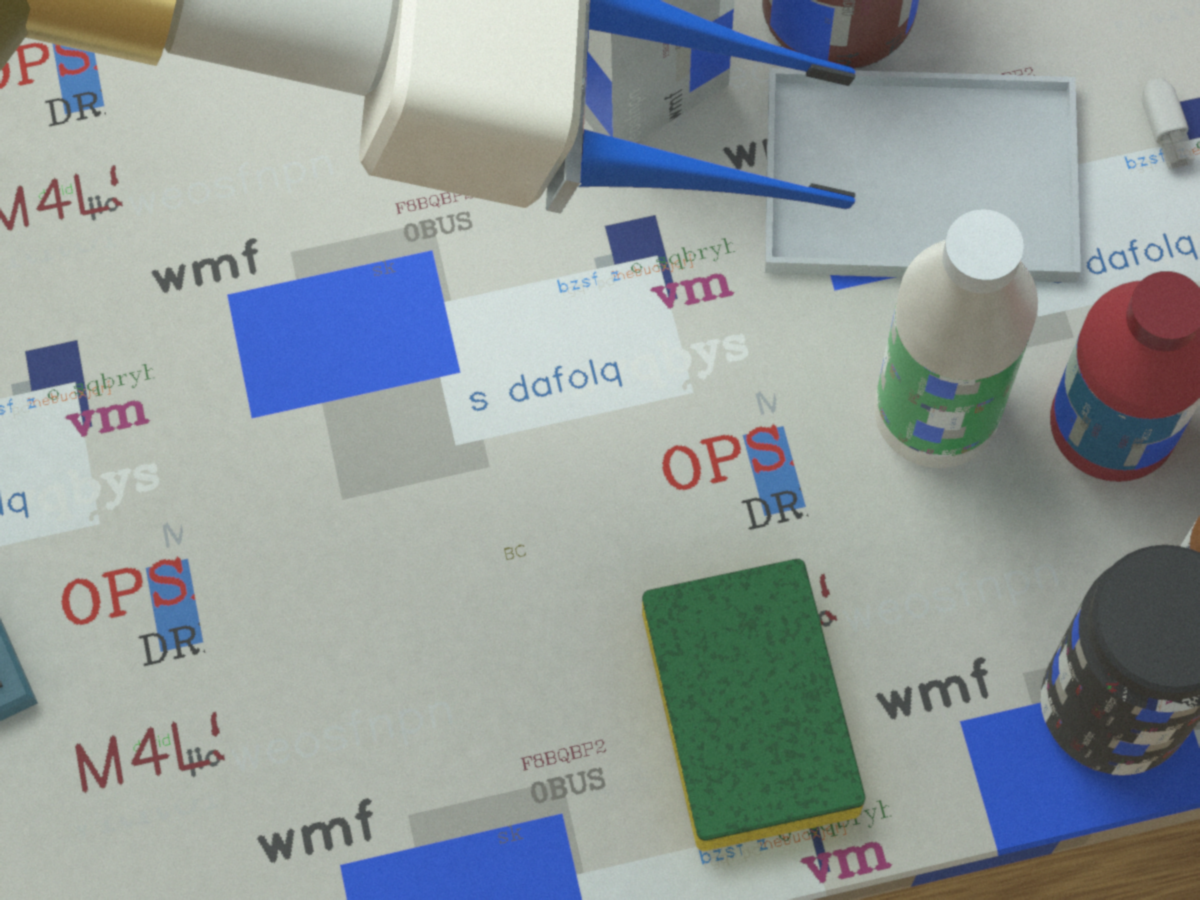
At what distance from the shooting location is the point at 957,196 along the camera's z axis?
1197mm

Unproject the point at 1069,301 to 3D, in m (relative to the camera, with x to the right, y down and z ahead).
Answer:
(0.215, -0.068, 1.180)

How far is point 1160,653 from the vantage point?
988 mm

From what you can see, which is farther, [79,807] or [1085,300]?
[1085,300]

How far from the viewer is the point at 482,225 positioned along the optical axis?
3.931ft

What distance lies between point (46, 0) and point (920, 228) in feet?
1.609

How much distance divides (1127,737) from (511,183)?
35.8 centimetres

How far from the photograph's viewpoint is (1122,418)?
108.2 centimetres

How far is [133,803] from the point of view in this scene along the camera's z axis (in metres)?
1.103

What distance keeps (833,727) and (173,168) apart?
409 mm

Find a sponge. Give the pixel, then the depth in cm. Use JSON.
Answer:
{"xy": [752, 705], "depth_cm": 108.6}

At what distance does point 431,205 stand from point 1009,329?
11.92 inches

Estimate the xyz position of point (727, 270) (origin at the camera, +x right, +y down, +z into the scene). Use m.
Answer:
(0.059, -0.083, 1.188)

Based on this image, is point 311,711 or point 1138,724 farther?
point 311,711

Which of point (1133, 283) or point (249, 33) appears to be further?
point (1133, 283)

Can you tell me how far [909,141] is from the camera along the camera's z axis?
1207 millimetres

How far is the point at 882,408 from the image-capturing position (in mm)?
1137

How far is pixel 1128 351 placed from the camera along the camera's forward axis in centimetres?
105.5
